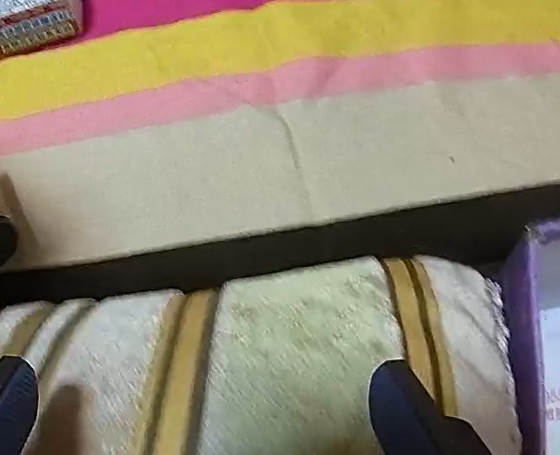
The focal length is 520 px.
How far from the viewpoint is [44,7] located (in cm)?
22.5

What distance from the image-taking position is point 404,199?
0.640 ft

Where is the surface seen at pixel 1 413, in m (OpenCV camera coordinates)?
(-0.052, 0.036, 0.083)

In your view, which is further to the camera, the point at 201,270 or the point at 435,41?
the point at 435,41

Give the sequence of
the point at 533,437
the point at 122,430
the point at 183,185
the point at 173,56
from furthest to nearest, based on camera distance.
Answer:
the point at 173,56 > the point at 183,185 > the point at 533,437 > the point at 122,430

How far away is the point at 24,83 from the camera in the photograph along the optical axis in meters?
0.233

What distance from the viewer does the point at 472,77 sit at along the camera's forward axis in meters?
0.226

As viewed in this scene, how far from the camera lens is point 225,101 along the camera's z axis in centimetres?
22.1

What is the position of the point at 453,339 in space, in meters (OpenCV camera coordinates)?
(0.053, 0.034, 0.150)

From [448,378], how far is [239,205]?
100mm

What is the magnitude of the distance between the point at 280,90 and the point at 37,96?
11.8 cm

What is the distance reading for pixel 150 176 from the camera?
0.203 m

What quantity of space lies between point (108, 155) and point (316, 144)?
0.285 feet

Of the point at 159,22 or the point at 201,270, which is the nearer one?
the point at 201,270

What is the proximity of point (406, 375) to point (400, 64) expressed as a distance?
0.546 feet

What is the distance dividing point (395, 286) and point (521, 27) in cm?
17.7

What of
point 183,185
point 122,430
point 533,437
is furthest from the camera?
point 183,185

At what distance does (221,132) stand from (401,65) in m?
0.090

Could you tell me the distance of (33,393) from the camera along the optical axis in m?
0.101

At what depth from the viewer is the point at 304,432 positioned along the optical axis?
0.118 meters

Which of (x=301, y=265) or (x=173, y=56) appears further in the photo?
(x=173, y=56)

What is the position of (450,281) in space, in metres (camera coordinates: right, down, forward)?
(0.058, 0.018, 0.170)

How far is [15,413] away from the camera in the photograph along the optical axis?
0.295ft
